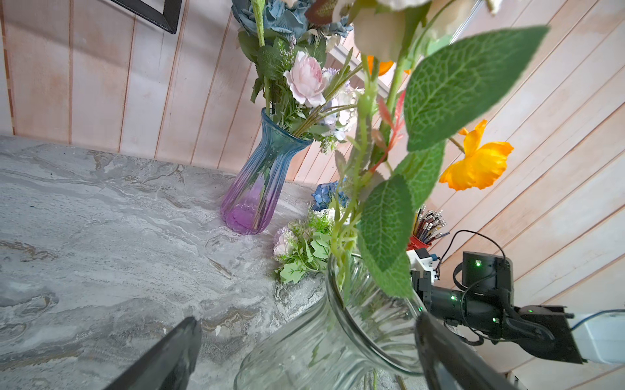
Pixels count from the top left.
| sensor-to-point at (549, 178) distance | 0.527 m |
| the point at (554, 358) observed depth | 0.297 m |
| the point at (549, 178) → the point at (354, 332) length | 0.693 m |
| the point at (103, 71) z-depth | 0.378 m |
| range to the point at (354, 332) | 0.131 m |
| the point at (510, 51) compared to the point at (102, 302), nearer | the point at (510, 51) |
